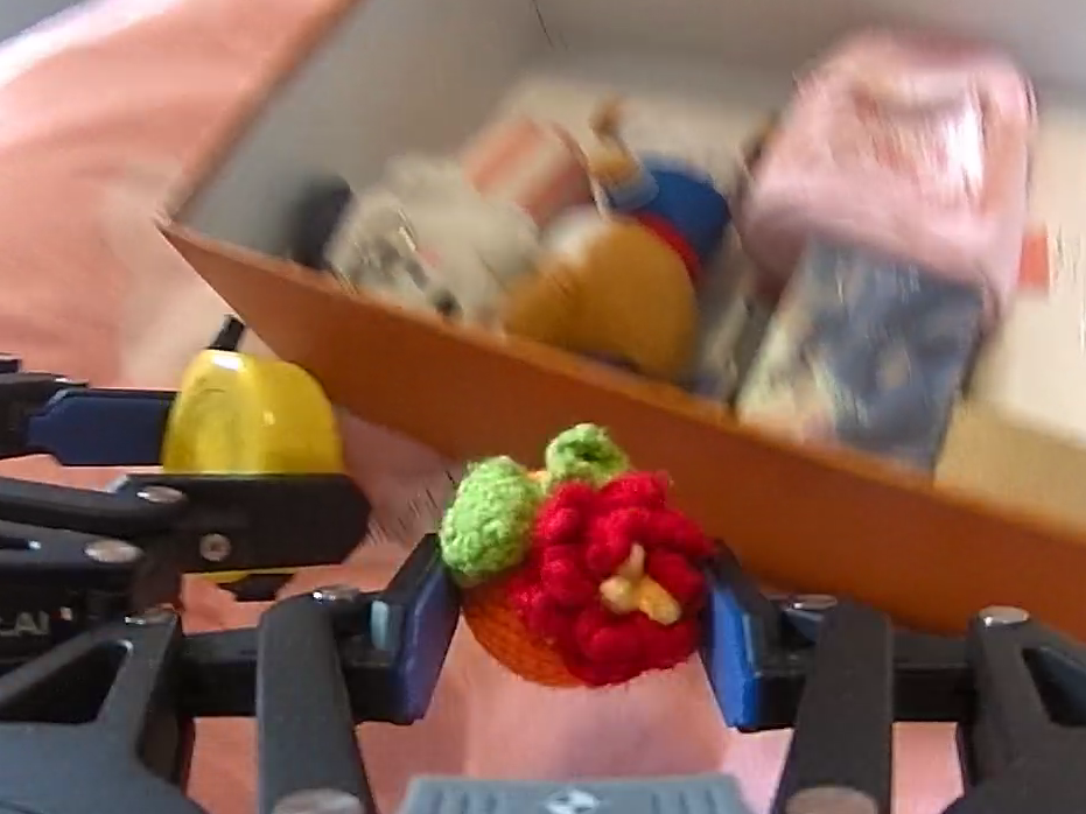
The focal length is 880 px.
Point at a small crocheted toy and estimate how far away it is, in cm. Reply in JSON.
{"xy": [576, 563], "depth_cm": 12.0}
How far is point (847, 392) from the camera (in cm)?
23.1
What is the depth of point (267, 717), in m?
0.070
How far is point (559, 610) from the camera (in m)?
0.120
